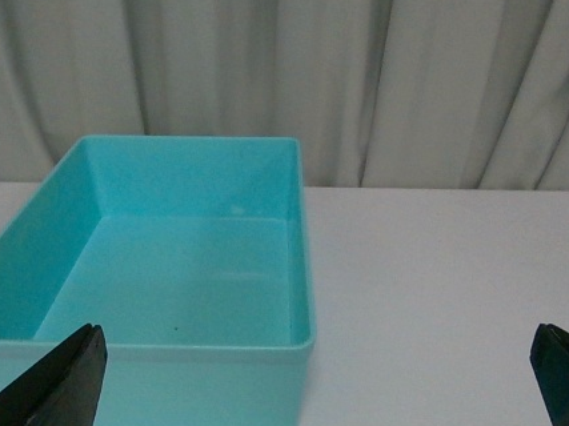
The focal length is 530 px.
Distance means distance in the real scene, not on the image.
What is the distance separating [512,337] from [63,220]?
16.94 inches

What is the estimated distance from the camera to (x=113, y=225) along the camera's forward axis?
600 mm

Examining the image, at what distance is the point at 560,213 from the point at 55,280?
0.599 m

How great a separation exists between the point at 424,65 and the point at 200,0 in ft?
0.830

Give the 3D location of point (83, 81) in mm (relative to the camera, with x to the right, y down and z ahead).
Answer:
(-224, -146, 582)

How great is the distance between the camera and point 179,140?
567mm

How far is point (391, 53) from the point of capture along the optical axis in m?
0.585

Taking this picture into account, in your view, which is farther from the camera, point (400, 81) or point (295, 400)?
point (400, 81)

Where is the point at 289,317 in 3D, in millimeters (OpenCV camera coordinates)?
(4, 93, 473)

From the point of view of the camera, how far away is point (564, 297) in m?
0.527

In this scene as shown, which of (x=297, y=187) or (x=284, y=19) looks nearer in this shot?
(x=297, y=187)

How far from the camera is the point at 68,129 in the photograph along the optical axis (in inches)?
24.79

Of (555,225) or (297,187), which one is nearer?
(297,187)

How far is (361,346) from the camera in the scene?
45.2 cm

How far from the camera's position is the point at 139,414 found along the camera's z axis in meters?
0.348

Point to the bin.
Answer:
(124, 356)

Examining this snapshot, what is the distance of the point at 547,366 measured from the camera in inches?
3.90

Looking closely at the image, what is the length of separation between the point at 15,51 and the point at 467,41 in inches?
19.64
